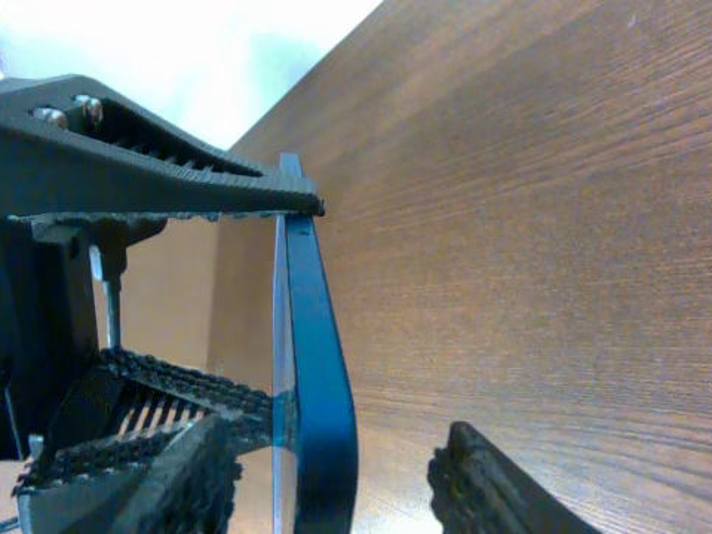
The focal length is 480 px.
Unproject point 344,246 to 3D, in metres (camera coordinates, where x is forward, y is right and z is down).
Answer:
(0.505, -0.012, -0.021)

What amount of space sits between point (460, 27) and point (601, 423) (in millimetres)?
313

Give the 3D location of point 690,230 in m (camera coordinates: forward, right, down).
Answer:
(0.234, 0.159, -0.017)

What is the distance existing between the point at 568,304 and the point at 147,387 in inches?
8.98

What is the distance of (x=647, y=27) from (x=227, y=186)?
0.265m

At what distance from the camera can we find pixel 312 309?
9.1 centimetres

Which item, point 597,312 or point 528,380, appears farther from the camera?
point 528,380

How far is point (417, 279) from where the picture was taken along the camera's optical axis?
399mm

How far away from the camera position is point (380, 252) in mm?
448

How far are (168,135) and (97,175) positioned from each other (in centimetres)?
3.6

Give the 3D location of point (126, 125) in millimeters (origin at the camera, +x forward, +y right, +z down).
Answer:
(128, -62, -39)

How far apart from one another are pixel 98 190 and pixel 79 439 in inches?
3.37

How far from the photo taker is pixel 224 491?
0.302 ft

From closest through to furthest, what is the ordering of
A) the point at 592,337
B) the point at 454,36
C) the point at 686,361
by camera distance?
the point at 686,361, the point at 592,337, the point at 454,36

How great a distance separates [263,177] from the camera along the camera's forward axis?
0.127 meters

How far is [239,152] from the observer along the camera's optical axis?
2.807ft

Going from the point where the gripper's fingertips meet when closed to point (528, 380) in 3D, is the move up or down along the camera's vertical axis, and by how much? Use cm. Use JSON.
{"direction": "down", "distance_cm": 3.5}

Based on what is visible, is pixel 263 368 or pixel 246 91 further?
pixel 246 91

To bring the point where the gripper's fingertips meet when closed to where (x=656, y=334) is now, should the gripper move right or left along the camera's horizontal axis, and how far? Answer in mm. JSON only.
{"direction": "right", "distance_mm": 151}

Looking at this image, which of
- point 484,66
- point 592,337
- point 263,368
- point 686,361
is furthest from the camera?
point 263,368

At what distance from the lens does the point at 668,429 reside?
231 millimetres

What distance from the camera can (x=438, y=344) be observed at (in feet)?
1.210

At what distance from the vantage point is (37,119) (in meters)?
0.094

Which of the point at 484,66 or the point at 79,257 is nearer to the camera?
the point at 79,257

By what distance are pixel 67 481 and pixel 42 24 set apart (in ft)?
2.150

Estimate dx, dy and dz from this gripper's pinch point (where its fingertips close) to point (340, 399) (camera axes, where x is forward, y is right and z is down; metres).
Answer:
(-0.023, 0.001, -0.015)

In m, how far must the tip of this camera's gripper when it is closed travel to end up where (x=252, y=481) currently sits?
0.597
